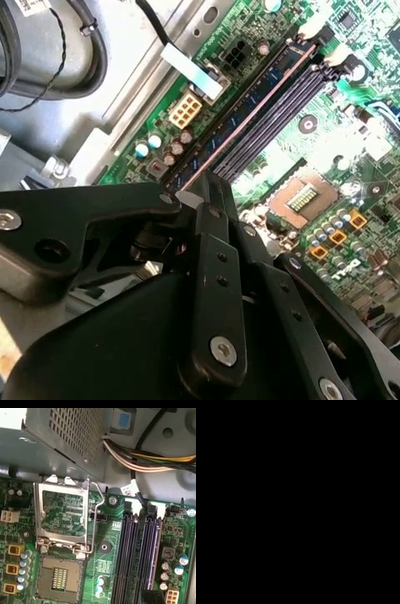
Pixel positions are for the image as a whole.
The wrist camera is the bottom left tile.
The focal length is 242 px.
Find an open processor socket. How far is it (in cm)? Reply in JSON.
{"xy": [61, 577], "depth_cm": 22.4}
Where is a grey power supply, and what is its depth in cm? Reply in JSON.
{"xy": [70, 417], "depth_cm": 12.0}
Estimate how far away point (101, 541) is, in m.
0.223
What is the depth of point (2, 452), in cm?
13.5
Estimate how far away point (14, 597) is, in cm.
22.8
